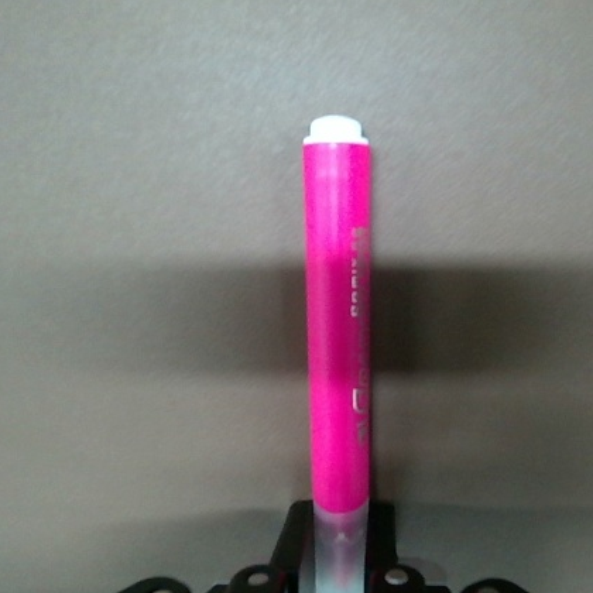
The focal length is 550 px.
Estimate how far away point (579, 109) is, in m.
0.13
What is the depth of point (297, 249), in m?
0.14
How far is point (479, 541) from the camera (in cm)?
15.7
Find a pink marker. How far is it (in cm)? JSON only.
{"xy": [336, 148], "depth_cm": 11.1}
